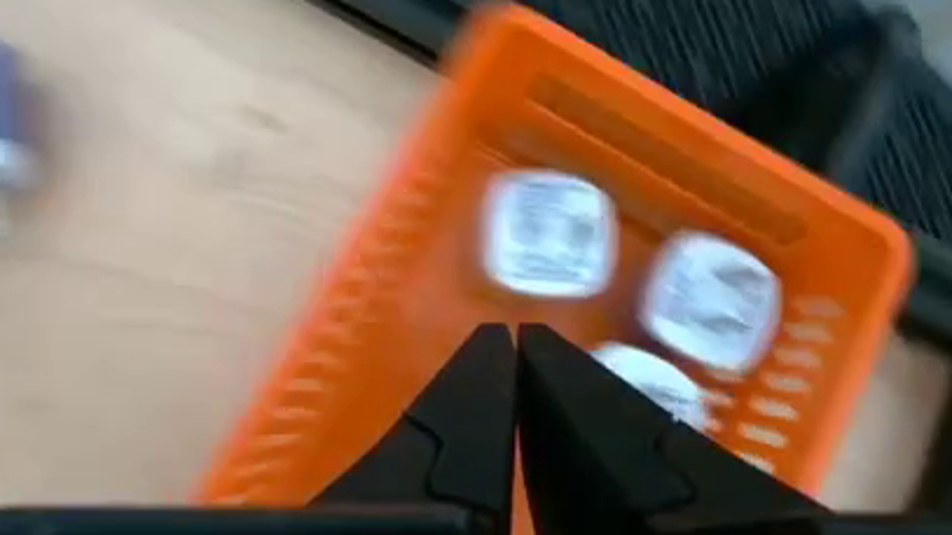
**What distance is the orange tray near <546, 106> from the camera at?**
7.8 inches

**What does the small white card near <553, 218> measure across?**
1.3 inches

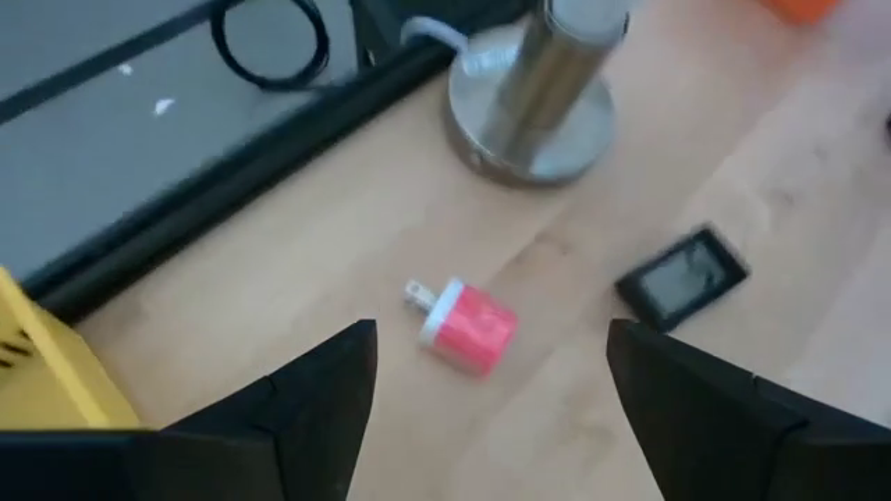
**What distance is the small black display near <698, 270> from the camera at?**
8.9 inches

**What does the small black display near <698, 270> measure across?**
1.3 inches

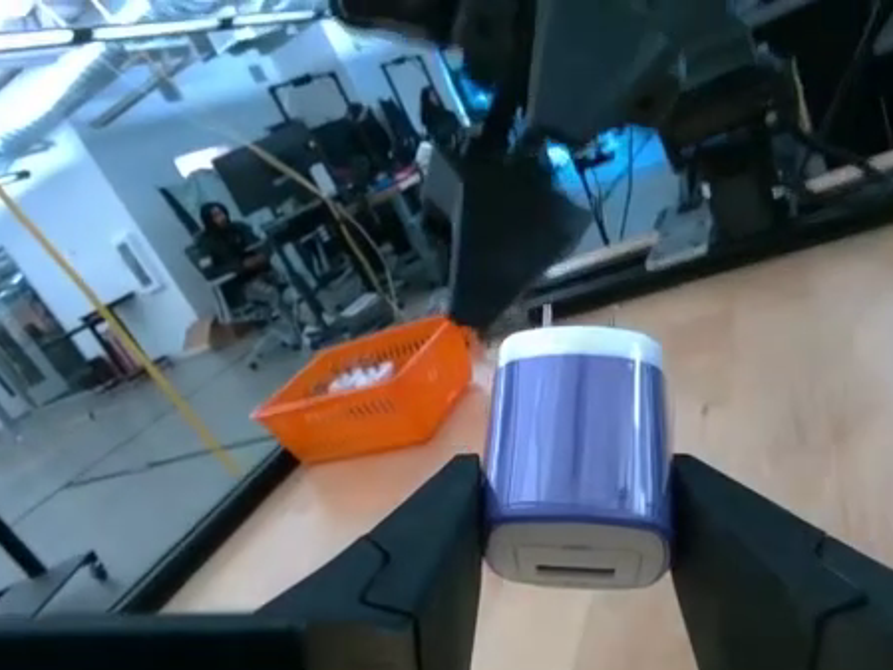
**What distance is the purple charger block near <579, 418> from the camera at?**
3.7 inches

**What does the purple charger block near <579, 418> measure across?**
1.0 inches

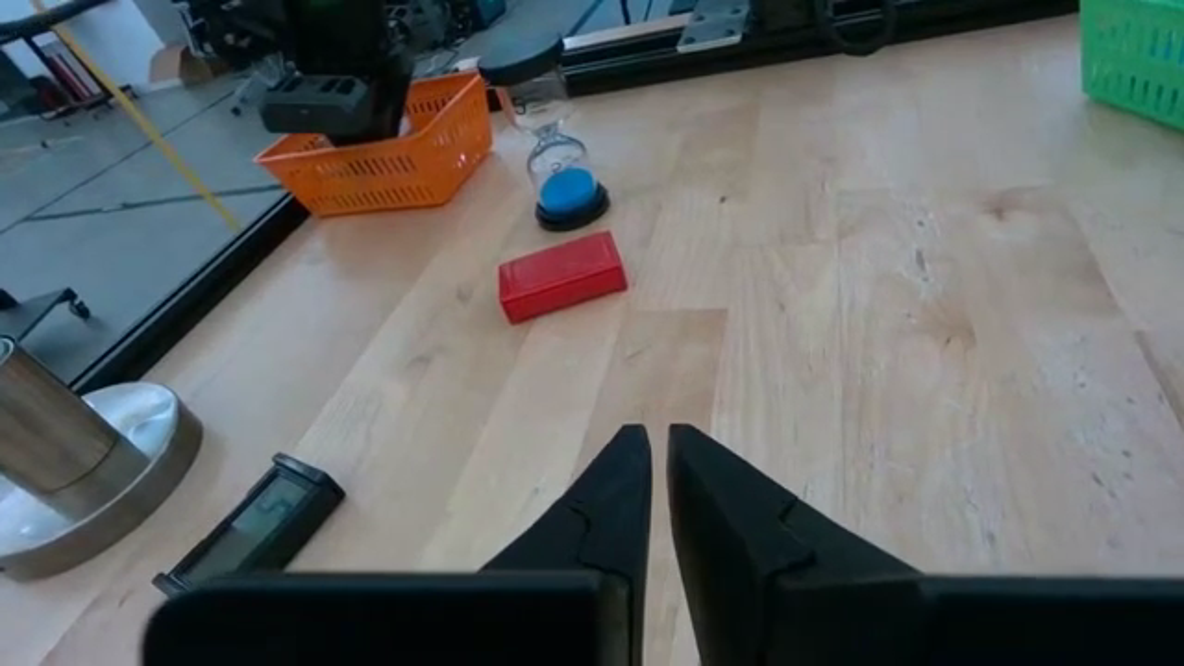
**What distance is the red block near <568, 274> from the camera at?**
11.4 inches

